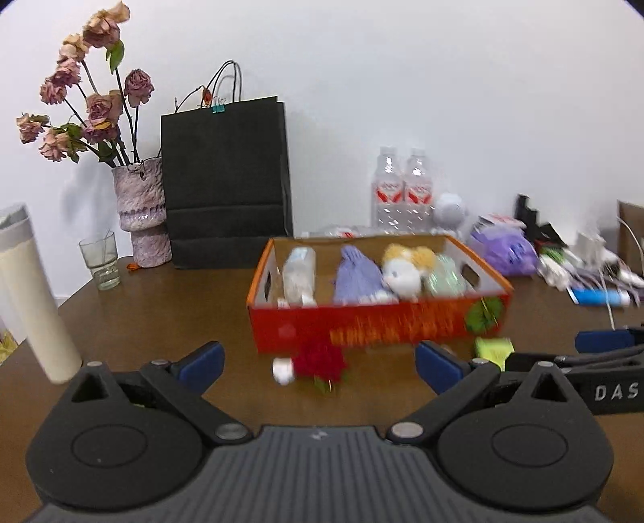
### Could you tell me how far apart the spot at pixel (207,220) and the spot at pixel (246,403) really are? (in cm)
It comes to 39.4 centimeters.

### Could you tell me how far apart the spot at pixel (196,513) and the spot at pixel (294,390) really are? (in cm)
It comes to 27.6 centimeters.

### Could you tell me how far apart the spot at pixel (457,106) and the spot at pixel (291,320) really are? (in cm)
It comes to 59.3 centimeters.

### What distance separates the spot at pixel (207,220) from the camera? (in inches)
I'd estimate 22.0 inches.

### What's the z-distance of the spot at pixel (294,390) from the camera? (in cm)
The spot at pixel (294,390) sits about 29.7 centimeters away.

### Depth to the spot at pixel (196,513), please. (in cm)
About 3.4 centimeters.

